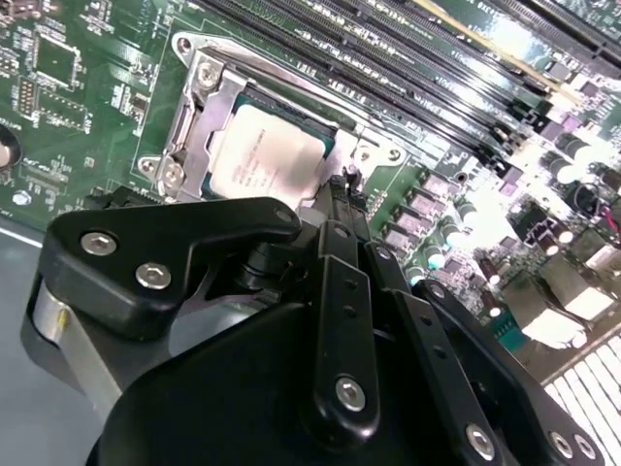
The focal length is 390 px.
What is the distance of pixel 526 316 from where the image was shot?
0.18 meters

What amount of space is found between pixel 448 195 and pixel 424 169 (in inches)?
0.69

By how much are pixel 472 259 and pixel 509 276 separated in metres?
0.02

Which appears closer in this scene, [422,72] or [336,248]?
[336,248]

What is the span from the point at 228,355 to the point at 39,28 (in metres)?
0.15

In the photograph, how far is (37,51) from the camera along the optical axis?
15.0 cm

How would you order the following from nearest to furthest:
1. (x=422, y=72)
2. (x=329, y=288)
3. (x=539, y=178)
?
(x=329, y=288), (x=422, y=72), (x=539, y=178)

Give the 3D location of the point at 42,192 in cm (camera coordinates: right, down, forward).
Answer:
(-12.9, -1.9, 18.4)

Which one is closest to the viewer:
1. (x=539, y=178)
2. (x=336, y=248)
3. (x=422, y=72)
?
(x=336, y=248)

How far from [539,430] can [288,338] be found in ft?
0.18

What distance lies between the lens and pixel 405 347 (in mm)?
85

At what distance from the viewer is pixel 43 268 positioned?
70 millimetres

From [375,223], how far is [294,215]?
76 mm

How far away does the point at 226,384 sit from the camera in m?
0.06

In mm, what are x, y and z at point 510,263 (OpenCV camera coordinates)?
(101, 16, 191)

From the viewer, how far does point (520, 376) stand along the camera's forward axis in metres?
0.09

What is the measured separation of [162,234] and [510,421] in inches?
3.43

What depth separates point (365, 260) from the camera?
4.72 inches

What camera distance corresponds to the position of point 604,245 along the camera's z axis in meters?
0.17

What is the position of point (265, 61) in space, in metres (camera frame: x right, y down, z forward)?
(-0.017, -0.064, 0.146)

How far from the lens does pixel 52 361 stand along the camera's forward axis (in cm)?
7.8

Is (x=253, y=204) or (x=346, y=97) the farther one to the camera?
(x=346, y=97)

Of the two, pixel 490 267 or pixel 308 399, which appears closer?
pixel 308 399
